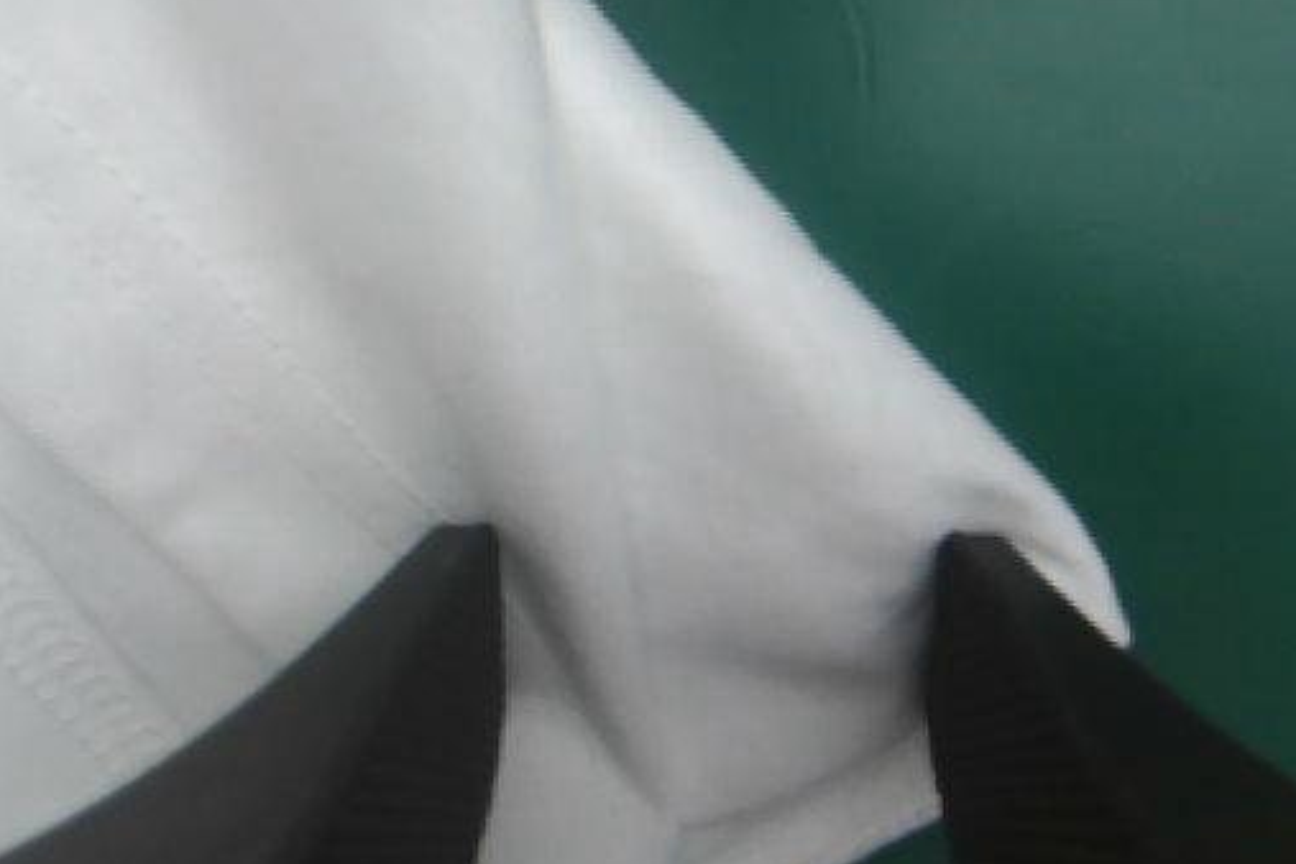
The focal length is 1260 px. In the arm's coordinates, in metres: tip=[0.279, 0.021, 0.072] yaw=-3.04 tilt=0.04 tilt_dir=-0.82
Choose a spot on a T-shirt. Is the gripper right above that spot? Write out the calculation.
T-shirt: at (277, 118)
Going straight down, the gripper lands at: (719, 620)
Error right in the image ≈ -0.037 m
Error up in the image ≈ 0.049 m
Image right, in the arm's axes = (cos(yaw), sin(yaw)) = (cos(-3.04), sin(-3.04)) = (-0.995, -0.101)
Image up, in the arm's axes = (-sin(yaw), cos(yaw)) = (0.101, -0.995)
Move = error right × image right + error up × image up = -0.037 × (-0.995, -0.101) + 0.049 × (0.101, -0.995) = (0.042, -0.045) m
Goal = tip + move = (0.279, 0.021) + (0.042, -0.045) = (0.321, -0.024) m
Distance to move = √(0.042² + (-0.045)²) = 0.062 m
Lined up (within 0.02 m)? 0.062 ≥ 0.02, so no
